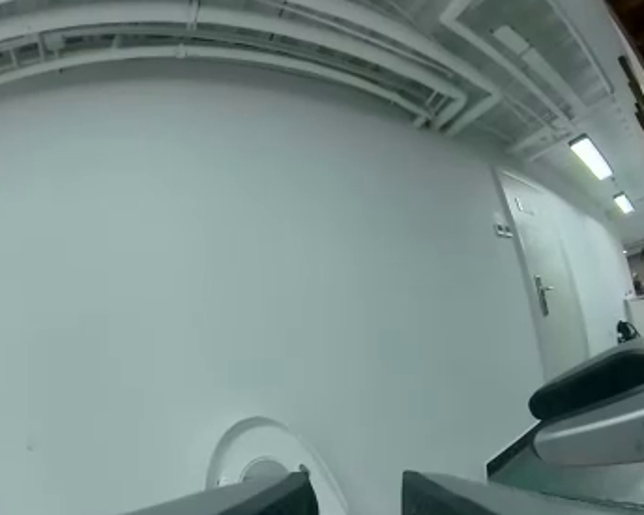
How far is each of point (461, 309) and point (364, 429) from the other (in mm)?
851

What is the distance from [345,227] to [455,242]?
0.738 metres

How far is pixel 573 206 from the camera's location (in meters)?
3.021

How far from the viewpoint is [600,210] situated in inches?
155.12

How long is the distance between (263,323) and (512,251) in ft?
6.039

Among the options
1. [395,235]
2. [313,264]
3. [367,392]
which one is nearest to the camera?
[367,392]

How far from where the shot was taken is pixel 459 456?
104.0 cm

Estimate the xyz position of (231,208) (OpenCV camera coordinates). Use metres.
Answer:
(-0.354, -0.197, 1.127)

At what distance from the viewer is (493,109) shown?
203.6cm

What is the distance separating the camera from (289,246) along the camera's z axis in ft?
3.789

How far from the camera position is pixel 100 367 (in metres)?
0.734

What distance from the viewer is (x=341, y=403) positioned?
957 millimetres

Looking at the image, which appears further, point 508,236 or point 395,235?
point 508,236

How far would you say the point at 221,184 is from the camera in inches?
45.52

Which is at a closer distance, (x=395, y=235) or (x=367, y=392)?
(x=367, y=392)

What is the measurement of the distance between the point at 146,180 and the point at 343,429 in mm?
1216

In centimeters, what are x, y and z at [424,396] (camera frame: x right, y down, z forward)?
(45.5, 60.7, 110.0)

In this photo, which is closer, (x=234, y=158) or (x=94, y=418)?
(x=94, y=418)

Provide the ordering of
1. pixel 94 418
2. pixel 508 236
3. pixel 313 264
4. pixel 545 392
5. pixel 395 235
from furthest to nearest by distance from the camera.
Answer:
1. pixel 508 236
2. pixel 395 235
3. pixel 313 264
4. pixel 94 418
5. pixel 545 392

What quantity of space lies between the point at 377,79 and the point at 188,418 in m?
1.956

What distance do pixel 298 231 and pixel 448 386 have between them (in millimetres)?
1004

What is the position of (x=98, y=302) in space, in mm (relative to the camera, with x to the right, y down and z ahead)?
(-739, 108, 816)

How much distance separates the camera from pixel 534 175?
8.652ft
